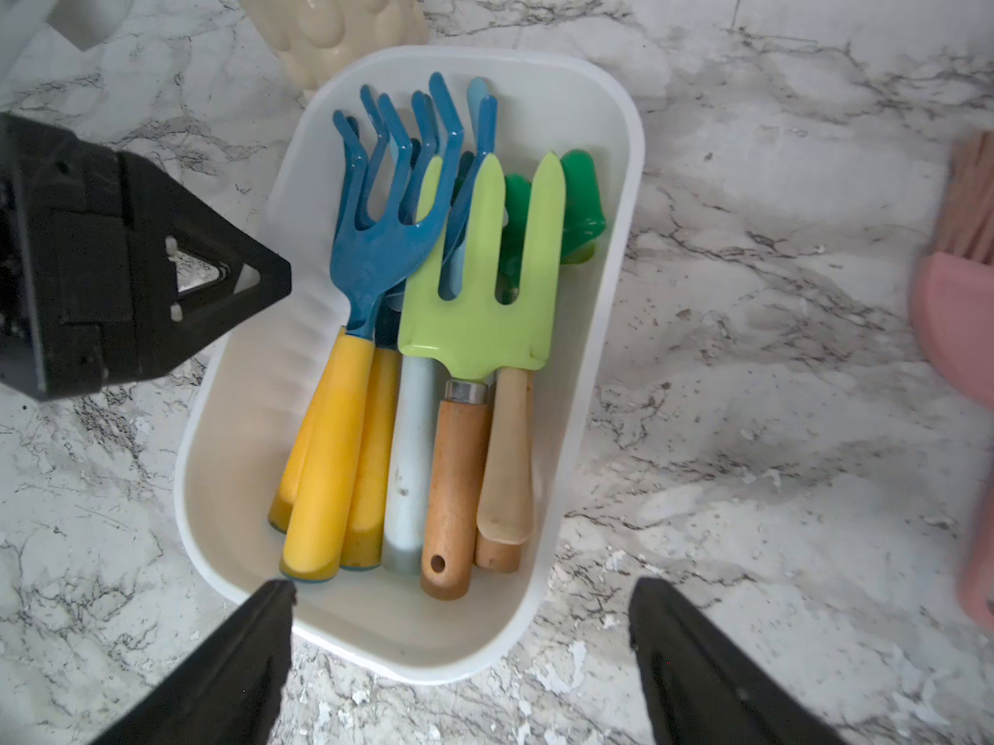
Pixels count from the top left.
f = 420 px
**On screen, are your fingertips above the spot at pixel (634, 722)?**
Yes.

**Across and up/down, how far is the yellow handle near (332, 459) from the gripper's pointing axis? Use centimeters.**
5.4 to the left; 2.7 down

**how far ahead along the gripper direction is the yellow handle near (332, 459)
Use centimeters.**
8.5

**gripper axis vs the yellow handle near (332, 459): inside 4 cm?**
No.

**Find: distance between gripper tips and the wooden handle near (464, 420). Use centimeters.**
8.7

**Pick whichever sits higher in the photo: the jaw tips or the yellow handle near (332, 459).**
The yellow handle near (332, 459).

